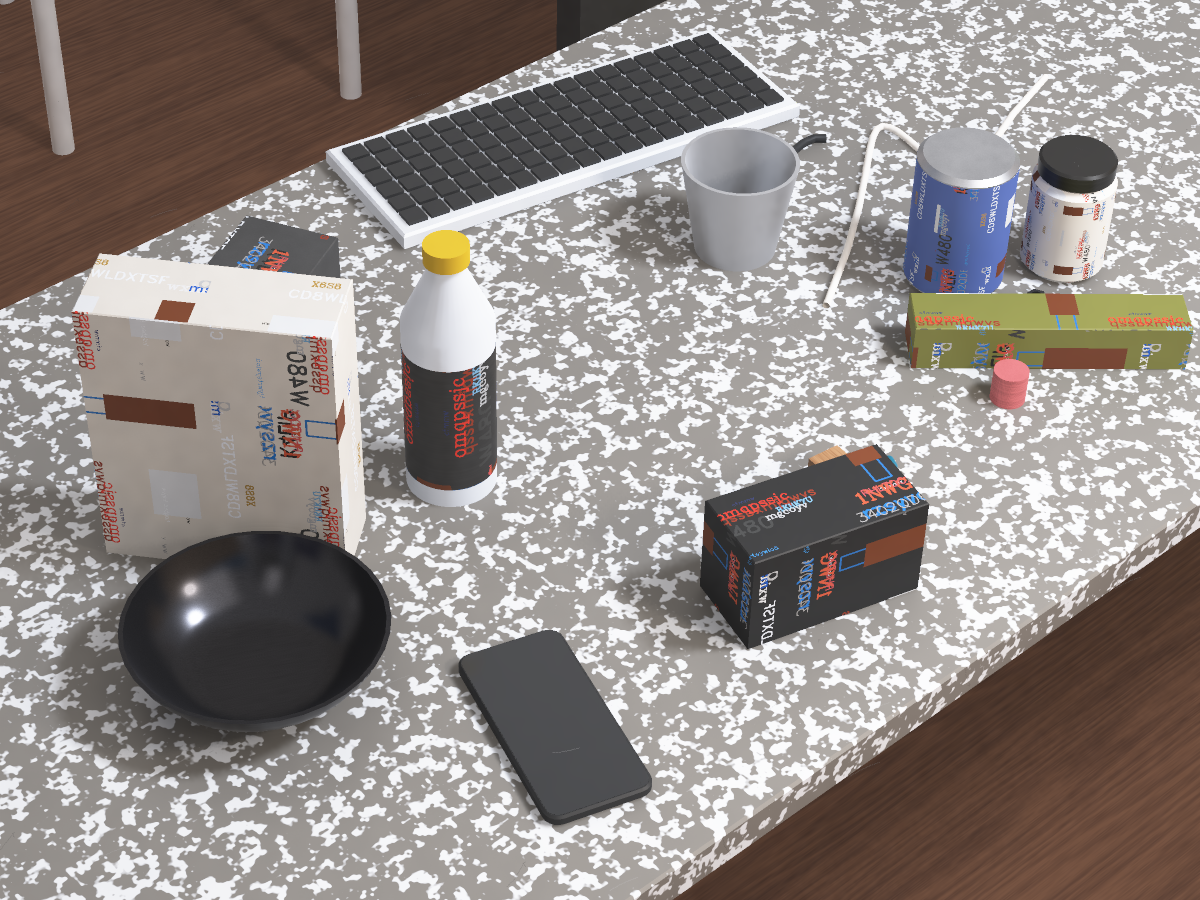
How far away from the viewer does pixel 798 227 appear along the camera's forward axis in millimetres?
1968

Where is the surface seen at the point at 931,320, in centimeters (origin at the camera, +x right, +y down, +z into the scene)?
(23.4, -9.1, 182.6)

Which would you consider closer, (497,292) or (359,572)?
(359,572)

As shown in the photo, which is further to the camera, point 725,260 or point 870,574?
point 725,260

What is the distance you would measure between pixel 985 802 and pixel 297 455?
1.104 m

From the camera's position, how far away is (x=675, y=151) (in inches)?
79.78

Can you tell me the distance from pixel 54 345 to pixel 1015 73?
2.696ft

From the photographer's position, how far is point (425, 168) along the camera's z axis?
1990 mm

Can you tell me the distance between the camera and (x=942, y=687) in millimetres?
1618

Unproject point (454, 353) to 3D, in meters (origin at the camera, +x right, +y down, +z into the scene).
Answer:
(-0.092, -0.061, 1.639)

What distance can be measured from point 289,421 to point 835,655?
1.220ft

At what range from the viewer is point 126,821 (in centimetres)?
151.7

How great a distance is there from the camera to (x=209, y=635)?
1.625m

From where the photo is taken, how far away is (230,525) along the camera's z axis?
1653 millimetres

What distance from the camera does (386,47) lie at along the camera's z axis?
347.5 cm

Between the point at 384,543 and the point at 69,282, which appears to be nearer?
the point at 384,543

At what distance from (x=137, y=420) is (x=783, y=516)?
1.332 feet
